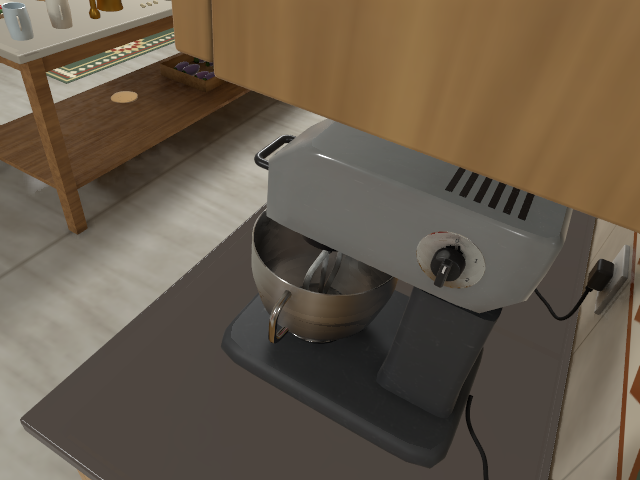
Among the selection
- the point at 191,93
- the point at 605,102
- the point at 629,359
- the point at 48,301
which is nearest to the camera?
the point at 605,102

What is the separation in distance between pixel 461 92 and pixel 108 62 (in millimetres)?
3833

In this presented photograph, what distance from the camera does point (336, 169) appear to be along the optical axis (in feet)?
1.595

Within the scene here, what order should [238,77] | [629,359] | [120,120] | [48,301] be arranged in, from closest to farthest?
[238,77] < [629,359] < [48,301] < [120,120]

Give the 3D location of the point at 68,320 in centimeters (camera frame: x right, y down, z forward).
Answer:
(-93.1, 29.8, 179.9)

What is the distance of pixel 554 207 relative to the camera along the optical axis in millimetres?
462

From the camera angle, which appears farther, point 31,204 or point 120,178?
point 120,178

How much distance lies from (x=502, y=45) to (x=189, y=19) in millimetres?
106

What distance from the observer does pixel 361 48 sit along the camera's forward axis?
0.140 m

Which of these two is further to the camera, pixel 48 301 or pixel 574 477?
pixel 48 301

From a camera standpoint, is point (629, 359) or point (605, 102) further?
point (629, 359)

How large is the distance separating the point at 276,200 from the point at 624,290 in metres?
0.504

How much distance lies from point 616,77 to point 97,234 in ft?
7.524

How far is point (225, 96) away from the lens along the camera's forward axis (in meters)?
2.785

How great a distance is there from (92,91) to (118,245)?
41.73 inches

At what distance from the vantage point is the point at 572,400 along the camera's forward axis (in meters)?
0.686

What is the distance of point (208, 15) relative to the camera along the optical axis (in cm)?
16.4

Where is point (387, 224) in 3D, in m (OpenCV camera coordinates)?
(0.068, -0.016, 0.493)

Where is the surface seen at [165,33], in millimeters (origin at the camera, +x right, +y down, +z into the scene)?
(-1254, -1676, 3944)

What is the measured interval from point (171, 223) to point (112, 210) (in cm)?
29.1

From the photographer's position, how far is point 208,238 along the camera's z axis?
2211 millimetres

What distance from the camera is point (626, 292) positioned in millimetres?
667

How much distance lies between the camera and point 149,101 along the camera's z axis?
2.643m
